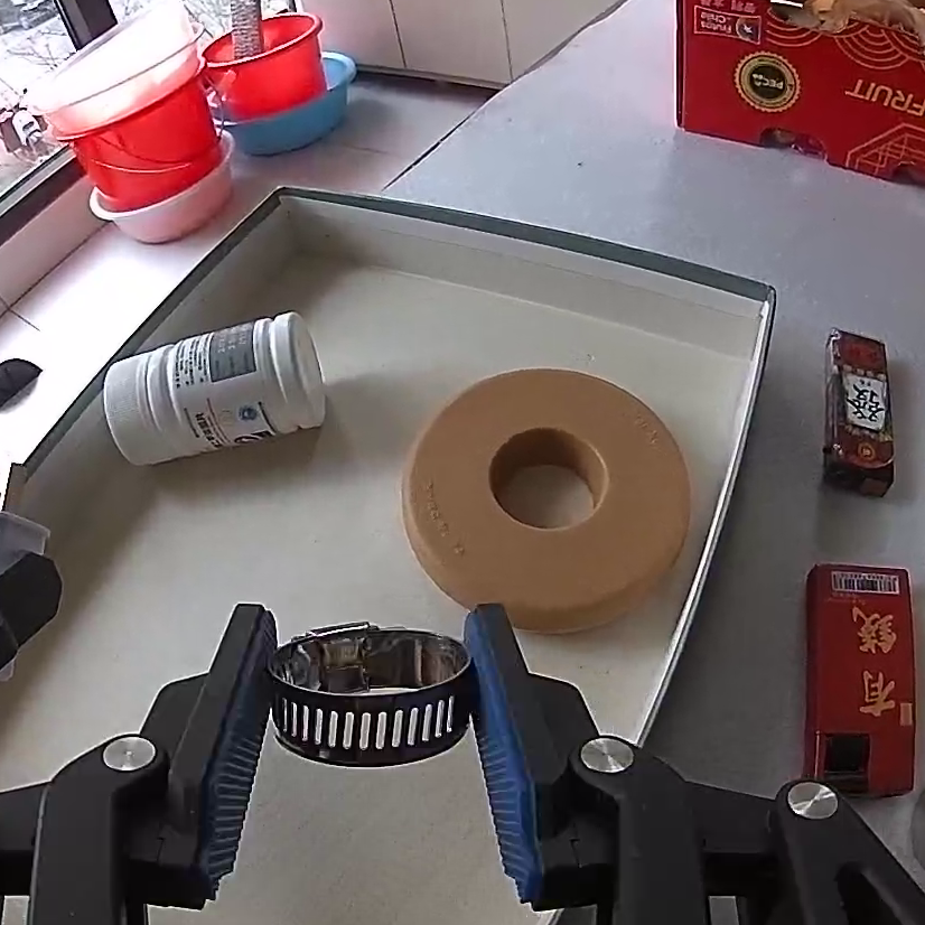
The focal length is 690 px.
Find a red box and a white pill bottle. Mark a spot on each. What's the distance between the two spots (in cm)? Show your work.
Red box: at (857, 608), depth ≈ 15.5 cm
White pill bottle: at (235, 385), depth ≈ 21.0 cm
Difference in the image plane ≈ 18.9 cm
Depth difference = 21.0 − 15.5 = 5.5 cm
Straight-line distance = √(difference in the image plane² + depth difference²) = √(18.9² + 5.5²) = 19.7 cm
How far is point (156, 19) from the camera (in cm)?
102.3
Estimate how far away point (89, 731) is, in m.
0.187
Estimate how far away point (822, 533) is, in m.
0.180
